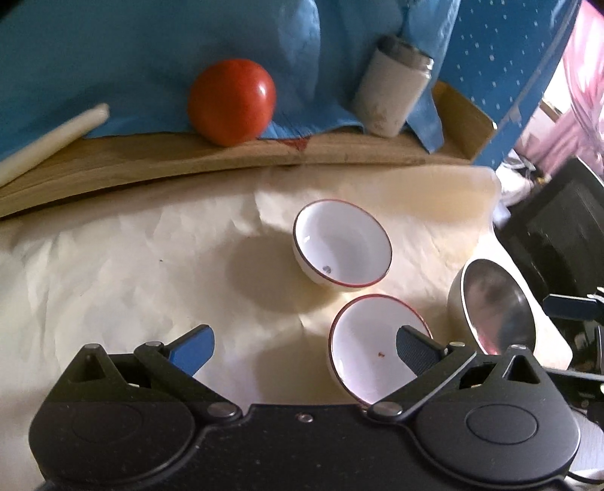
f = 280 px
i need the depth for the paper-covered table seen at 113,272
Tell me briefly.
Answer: It's 7.6in away.
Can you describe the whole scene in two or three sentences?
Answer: Two white bowls with red rims and a shiny metal bowl sit on a pale, crinkled covering in front of a black gripper. Behind them is a wooden ledge with a round red object, a white container with a metallic-looking lid and a pale stick-like object, set against blue material. Some pink fabric and a dark object can be seen off to the right.
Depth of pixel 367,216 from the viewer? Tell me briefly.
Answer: Maybe 10.3in.
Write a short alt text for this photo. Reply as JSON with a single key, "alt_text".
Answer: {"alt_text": "A robot gripper's view of bowls on a pale crinkled covering, with a round red object and a white container on a wooden ledge behind."}
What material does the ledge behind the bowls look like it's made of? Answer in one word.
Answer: Wood
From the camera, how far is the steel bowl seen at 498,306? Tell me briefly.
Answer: I'd say 10.4in.
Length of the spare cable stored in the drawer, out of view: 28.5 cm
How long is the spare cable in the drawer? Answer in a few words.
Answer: 28.5 cm
